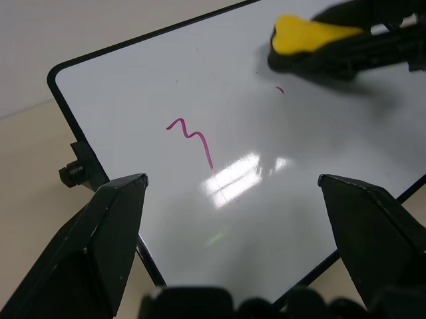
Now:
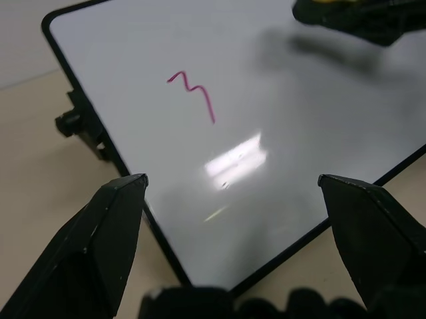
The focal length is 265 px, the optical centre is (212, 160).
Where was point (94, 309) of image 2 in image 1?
on the gripper
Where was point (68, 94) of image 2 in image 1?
[72, 144]
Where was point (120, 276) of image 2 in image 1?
on the gripper
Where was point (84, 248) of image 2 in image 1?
on the gripper
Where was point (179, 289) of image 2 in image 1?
on the gripper
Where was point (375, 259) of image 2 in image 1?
on the gripper
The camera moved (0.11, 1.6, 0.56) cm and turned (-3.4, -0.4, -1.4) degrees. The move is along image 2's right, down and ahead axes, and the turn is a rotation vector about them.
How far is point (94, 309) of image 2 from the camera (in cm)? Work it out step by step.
Same point in image 1: it moves with the camera, so can't triangulate
Estimated depth ≈ 6.6 cm
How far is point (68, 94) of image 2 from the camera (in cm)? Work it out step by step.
Same point in image 1: (72, 144)
Lens distortion: small
Corrected for the turn = (72, 144) rotated by (3.4, 0.4, 1.4) degrees = (74, 125)
Shift in y = 125 − 94 = 31 px
Pixels from centre = 125 − 160 = -35 px
Depth = (focal length × move down − pixels from centre × move ahead) / shift = (265 × 1.6 − (-35) × 0.56) / 31 = (424 − (-19.6)) / 31 = 443.6 / 31 = 14.3 cm
